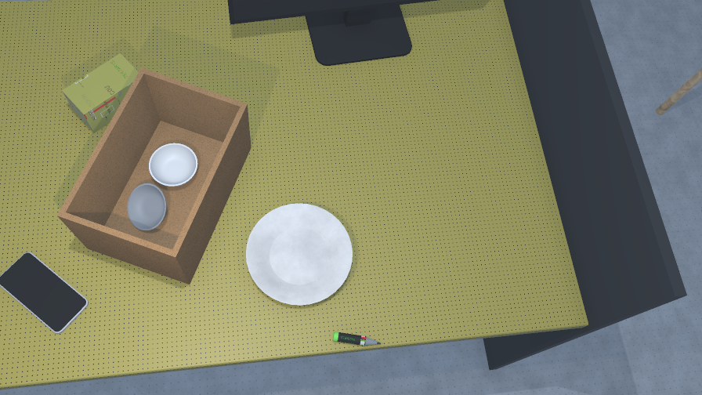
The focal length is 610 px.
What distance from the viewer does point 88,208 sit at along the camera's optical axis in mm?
1048

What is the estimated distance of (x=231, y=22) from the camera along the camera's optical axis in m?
1.253

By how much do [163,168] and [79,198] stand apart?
21.3 cm

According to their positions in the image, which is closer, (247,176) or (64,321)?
(64,321)

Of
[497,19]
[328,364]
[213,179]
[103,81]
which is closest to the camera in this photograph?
[213,179]

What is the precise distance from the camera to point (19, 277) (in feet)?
3.555

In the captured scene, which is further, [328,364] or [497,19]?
[328,364]

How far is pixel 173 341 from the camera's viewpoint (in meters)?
1.078

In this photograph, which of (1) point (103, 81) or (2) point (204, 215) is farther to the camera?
(1) point (103, 81)

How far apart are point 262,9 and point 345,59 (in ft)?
0.687

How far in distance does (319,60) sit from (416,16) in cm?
26.5

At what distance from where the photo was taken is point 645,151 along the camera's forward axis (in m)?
2.068

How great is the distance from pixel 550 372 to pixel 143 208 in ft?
4.002

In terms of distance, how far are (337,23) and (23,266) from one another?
0.803 meters

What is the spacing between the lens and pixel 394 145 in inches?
50.31

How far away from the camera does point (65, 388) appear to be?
1588mm

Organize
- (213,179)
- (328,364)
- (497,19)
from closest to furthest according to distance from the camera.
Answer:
(213,179) < (497,19) < (328,364)

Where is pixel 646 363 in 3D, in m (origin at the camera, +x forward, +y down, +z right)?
(1.786, 0.482, 0.861)

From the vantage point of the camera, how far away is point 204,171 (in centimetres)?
120.5

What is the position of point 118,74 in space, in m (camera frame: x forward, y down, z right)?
(1.186, -0.237, -0.449)

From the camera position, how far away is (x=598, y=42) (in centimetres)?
109.3

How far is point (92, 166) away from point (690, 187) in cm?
185.7

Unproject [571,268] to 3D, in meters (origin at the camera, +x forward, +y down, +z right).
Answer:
(1.215, 0.140, 0.437)
